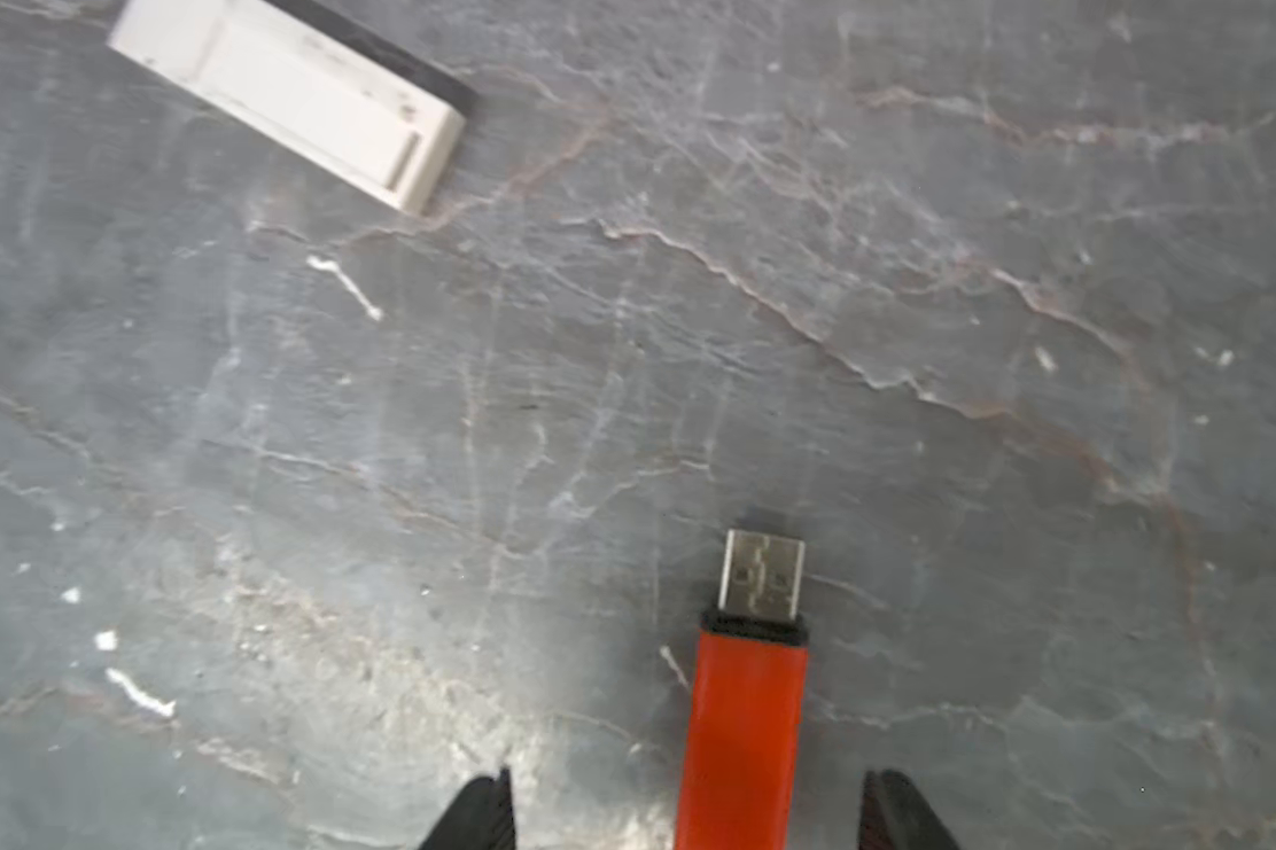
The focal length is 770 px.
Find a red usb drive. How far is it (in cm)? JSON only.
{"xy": [739, 766], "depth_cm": 11.9}
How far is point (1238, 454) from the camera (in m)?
0.122
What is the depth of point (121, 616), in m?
0.132
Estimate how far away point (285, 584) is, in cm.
13.0
